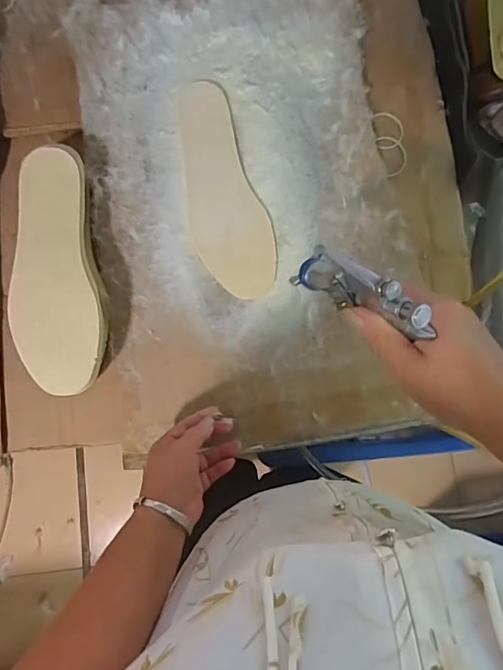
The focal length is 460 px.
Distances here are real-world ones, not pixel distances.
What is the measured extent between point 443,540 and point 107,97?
581 mm

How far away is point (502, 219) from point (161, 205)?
0.442 metres

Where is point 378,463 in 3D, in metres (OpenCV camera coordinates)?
(0.332, 0.335, 1.200)

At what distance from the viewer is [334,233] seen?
0.552 m

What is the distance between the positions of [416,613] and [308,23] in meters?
0.642

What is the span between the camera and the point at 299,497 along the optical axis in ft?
1.343

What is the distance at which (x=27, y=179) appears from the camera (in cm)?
49.5

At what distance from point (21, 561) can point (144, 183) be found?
1110mm

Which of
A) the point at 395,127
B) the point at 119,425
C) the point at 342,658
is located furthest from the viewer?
the point at 395,127

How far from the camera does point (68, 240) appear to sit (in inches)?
19.22

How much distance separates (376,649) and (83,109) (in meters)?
0.604

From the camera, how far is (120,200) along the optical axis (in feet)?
1.794

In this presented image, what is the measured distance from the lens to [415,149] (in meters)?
0.581

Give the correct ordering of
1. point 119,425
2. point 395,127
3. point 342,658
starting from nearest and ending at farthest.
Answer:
point 342,658 → point 119,425 → point 395,127

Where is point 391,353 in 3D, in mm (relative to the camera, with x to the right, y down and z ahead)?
(95, 12, 310)

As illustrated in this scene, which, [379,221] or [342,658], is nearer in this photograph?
[342,658]

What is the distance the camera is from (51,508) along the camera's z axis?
3.952 feet

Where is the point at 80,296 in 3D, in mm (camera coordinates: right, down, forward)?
(-177, -40, 476)

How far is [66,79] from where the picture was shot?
58.6cm

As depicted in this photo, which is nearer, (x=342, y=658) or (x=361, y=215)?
(x=342, y=658)

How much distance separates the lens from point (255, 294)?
1.784ft

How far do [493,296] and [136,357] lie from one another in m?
0.476

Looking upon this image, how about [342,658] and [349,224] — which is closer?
[342,658]
